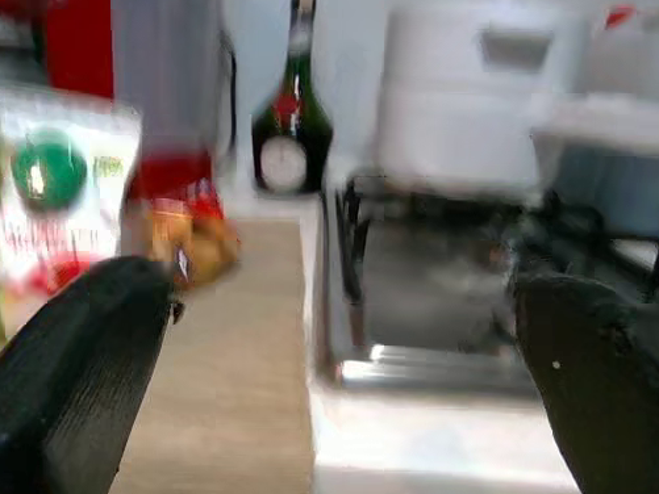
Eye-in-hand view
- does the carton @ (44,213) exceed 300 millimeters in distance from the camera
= no
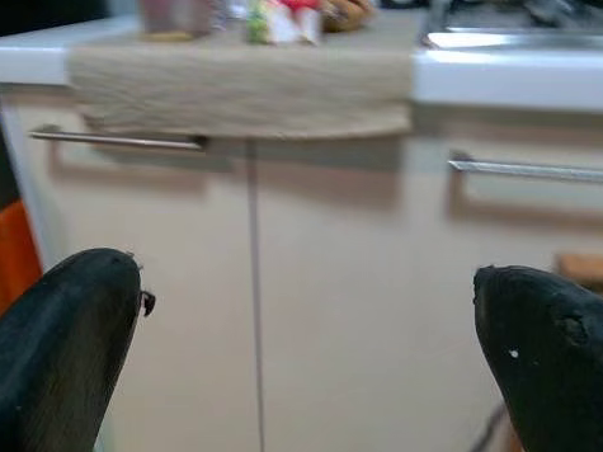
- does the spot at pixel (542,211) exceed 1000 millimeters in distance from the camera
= no
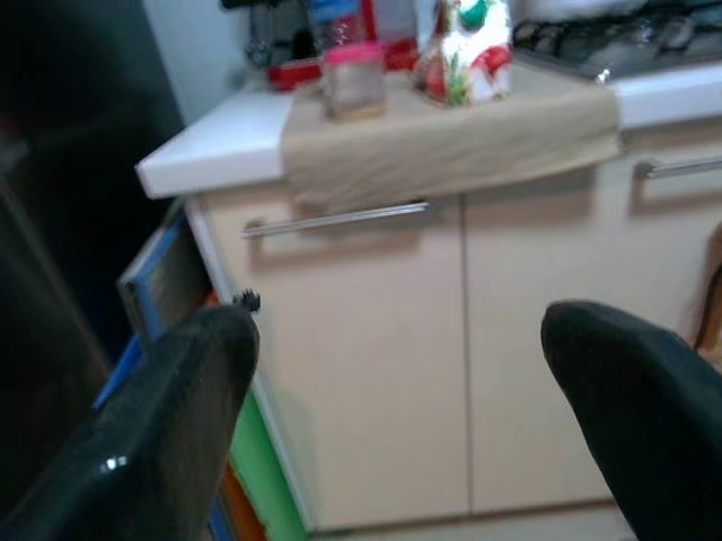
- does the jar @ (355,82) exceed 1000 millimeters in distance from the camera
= no
